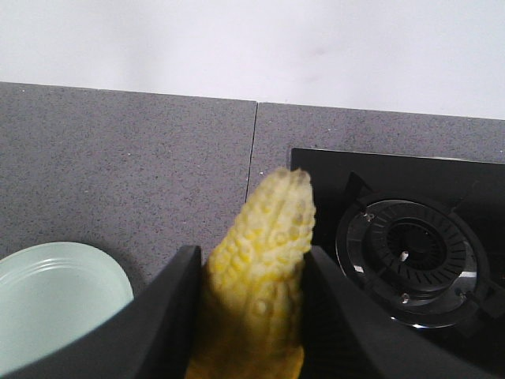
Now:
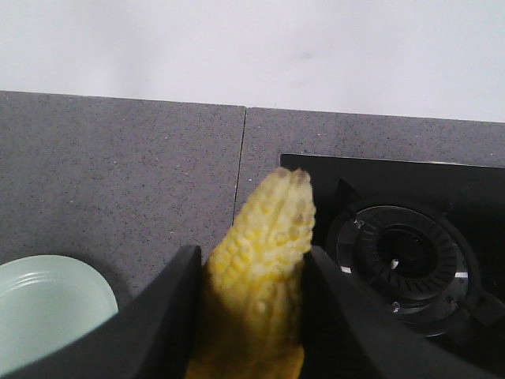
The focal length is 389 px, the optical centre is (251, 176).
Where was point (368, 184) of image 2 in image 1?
[378, 179]
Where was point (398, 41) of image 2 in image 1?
[410, 37]
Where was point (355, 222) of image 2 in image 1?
[365, 215]
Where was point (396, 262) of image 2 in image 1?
[406, 254]
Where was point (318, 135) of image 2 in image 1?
[328, 130]
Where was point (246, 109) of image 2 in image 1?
[257, 104]
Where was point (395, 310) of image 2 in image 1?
[405, 302]
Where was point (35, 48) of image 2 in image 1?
[51, 41]
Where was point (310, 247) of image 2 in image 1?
on the gripper
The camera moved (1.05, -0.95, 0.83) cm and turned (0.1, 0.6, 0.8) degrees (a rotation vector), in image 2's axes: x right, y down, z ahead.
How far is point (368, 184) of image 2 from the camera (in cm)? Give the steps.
In image 1: (378, 179)
Lens distortion: small
With the camera's turn undone = (378, 179) rotated by (-0.1, -0.6, -0.8) degrees = (374, 178)
Shift in x = 374 - 368 = 6 px, too small to triangulate
Depth ≈ 55.4 cm
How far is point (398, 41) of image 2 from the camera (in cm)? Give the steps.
In image 1: (410, 37)
Lens distortion: small
With the camera's turn undone = (410, 37) rotated by (-0.1, -0.6, -0.8) degrees = (403, 36)
Shift in x = 403 - 398 = 5 px, too small to triangulate
Depth ≈ 54.9 cm
